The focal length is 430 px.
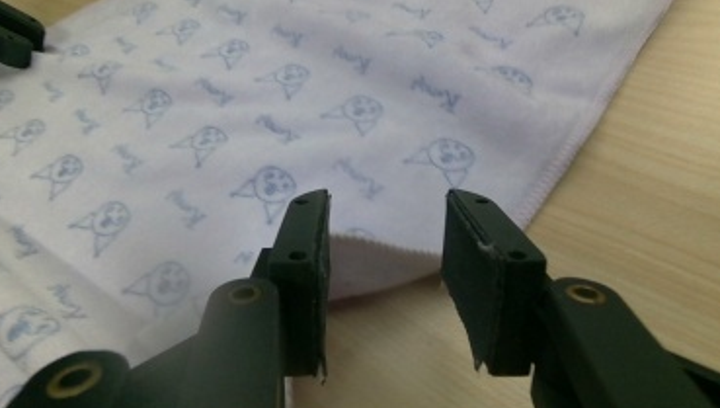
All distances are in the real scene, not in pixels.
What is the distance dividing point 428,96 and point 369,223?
0.228ft

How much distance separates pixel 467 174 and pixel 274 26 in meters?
0.16

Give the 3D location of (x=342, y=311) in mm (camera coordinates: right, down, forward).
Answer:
(-7, 41, 164)

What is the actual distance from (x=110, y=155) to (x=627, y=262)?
239 millimetres

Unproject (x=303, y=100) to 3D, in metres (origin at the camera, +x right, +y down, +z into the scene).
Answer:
(-0.029, -0.052, 0.213)

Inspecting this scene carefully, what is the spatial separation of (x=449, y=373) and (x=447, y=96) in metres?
0.12

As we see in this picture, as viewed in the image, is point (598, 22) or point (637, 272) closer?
point (637, 272)

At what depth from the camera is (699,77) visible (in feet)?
0.66

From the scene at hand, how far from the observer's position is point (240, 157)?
0.20 meters

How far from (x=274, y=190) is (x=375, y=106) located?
6.2 centimetres

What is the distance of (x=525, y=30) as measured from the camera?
22.6 cm

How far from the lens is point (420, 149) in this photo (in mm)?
186

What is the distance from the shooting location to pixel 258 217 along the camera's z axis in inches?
7.09

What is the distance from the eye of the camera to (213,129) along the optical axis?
21.2cm

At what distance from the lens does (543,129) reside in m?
0.19

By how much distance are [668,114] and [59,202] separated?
0.29 meters

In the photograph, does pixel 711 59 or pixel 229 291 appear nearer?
pixel 229 291

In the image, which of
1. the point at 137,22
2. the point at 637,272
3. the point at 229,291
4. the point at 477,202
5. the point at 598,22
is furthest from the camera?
the point at 137,22

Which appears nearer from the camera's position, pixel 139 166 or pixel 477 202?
pixel 477 202

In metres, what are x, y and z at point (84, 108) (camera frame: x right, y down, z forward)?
(-0.164, -0.057, 0.247)

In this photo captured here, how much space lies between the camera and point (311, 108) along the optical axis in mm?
209

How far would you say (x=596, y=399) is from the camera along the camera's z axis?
5.2 cm

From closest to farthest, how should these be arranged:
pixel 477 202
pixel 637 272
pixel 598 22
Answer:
1. pixel 477 202
2. pixel 637 272
3. pixel 598 22
